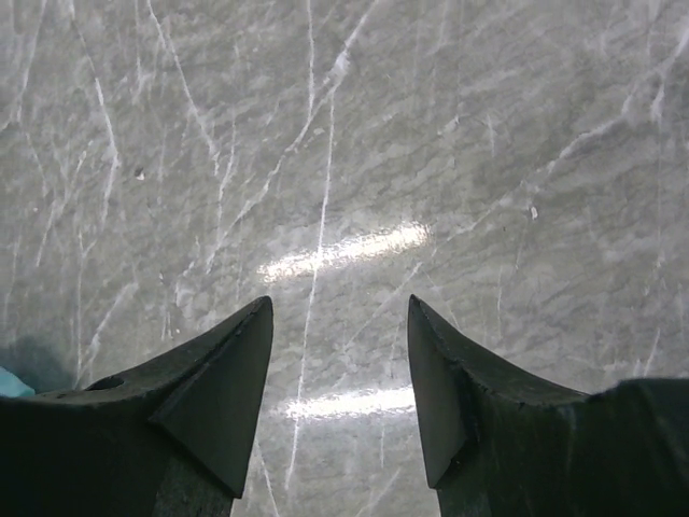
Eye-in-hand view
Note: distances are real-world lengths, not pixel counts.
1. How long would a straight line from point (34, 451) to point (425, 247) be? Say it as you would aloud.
Two hundred seventy-eight millimetres.
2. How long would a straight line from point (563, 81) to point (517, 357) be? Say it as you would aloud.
One hundred eighty-two millimetres.
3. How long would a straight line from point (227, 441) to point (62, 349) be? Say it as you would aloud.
Four hundred eighty-five millimetres.
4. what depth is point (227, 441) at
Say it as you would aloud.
Ninety-eight millimetres.
